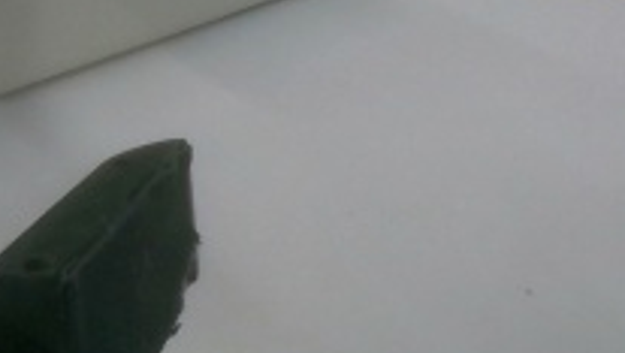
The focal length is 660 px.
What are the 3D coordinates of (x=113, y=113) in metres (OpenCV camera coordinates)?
(-0.099, -0.032, 0.337)

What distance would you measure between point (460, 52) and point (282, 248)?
0.17m

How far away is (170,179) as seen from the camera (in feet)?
0.29

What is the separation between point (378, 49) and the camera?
37.0 centimetres

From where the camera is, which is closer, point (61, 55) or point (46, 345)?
point (46, 345)

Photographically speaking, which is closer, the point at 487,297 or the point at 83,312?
the point at 83,312

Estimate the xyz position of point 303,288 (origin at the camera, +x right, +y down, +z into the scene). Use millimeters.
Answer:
(-3, 41, 247)

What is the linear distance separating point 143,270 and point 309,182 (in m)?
0.21

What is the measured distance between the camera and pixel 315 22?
0.40 meters

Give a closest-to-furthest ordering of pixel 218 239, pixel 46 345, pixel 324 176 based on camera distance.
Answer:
pixel 46 345 → pixel 218 239 → pixel 324 176

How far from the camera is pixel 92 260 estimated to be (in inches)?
2.79

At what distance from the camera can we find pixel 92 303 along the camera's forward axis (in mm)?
71

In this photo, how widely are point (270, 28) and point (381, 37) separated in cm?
6.8

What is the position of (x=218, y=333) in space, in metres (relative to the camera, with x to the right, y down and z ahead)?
(-0.032, 0.054, 0.235)

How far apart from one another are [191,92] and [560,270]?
0.20m

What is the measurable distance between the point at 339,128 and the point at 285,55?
0.07 meters

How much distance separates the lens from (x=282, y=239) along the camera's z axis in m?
0.27

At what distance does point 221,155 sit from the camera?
30.6cm

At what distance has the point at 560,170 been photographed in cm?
28.5

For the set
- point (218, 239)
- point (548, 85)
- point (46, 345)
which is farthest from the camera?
point (548, 85)

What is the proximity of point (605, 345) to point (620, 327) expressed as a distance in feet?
0.03

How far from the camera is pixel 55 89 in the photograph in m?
0.35

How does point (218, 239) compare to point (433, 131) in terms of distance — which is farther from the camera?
point (433, 131)
